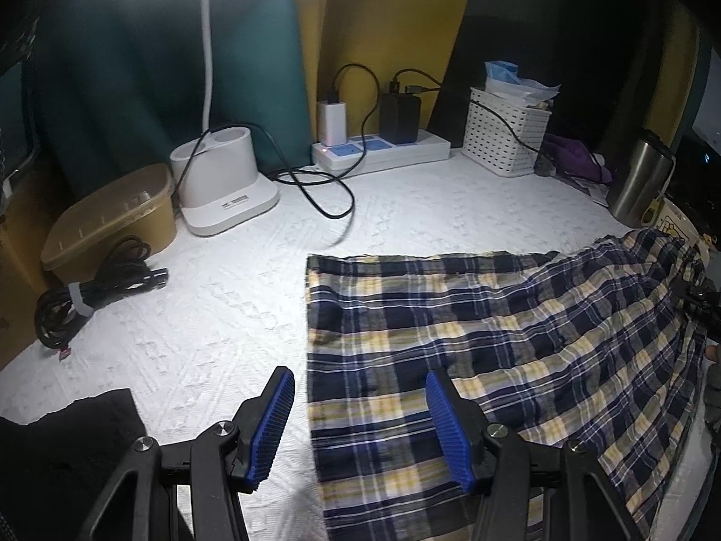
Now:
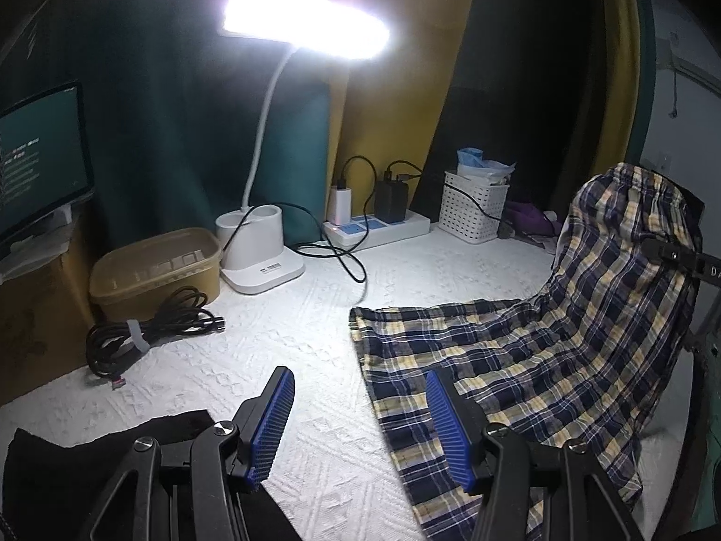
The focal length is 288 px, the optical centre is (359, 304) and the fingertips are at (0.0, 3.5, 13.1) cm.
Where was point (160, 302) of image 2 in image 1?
[103, 258]
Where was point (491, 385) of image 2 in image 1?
[494, 396]
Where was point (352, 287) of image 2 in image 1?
[331, 223]
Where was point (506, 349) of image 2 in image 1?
[528, 334]
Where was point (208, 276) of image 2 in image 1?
[156, 220]
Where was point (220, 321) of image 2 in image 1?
[162, 274]
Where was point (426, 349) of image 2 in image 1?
[409, 322]
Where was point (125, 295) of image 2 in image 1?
[70, 256]
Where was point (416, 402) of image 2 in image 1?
[371, 411]
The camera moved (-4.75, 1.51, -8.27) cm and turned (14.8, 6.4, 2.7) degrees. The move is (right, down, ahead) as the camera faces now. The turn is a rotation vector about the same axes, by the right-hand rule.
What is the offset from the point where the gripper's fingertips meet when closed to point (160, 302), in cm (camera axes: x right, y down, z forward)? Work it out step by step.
In image 1: (103, 258)
Lens distortion: too large to triangulate
Estimated depth ≈ 23.4 cm
Right of the camera ≈ -19.6 cm
Down from the camera ≈ -0.2 cm
From the fingertips = (right, down, depth) - fingertips = (-19.6, -0.2, 23.4) - (0.0, 3.5, 13.1) = (-19.6, -3.7, 10.3) cm
If I closed now, would that point be between the fingertips? no
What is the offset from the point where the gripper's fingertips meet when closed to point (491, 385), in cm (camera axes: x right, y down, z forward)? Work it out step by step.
In image 1: (494, 396)
Lens distortion: large, but it has little effect on this depth
Corrected for the turn = (494, 396) rotated by (-14.8, -6.4, -2.7) degrees = (476, 474)
Disparity in y = 474 - 385 = 89 px
Pixels from centre = 474 - 304 = 170 px
Depth = (focal length × move down - pixels from centre × move ahead) / disparity = (288 × 1.51 - 170 × (-8.27)) / 89 = (434.88 - (-1405.9)) / 89 = 1840.78 / 89 = 20.7 cm
Right of the camera ≈ 10.6 cm
Down from the camera ≈ 6.5 cm
From the fingertips = (right, down, depth) - fingertips = (10.6, 6.5, 20.7) - (0.0, 3.5, 13.1) = (10.6, 3.0, 7.6) cm
If I closed now, would that point be between the fingertips? no
